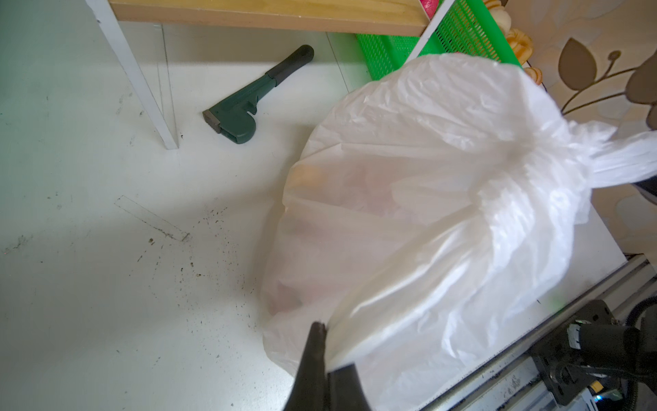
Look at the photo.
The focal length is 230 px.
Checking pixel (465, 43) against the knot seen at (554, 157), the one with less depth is the knot seen at (554, 157).
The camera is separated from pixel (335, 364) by 0.070 m.
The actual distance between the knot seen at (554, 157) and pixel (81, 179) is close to 0.401 m.
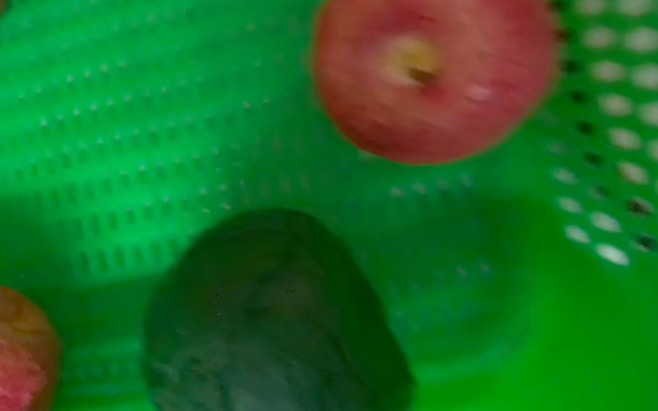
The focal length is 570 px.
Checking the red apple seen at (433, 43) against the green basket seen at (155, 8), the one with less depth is the red apple.
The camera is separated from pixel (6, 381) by 0.148 m.
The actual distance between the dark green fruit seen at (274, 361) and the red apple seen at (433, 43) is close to 0.074 m.
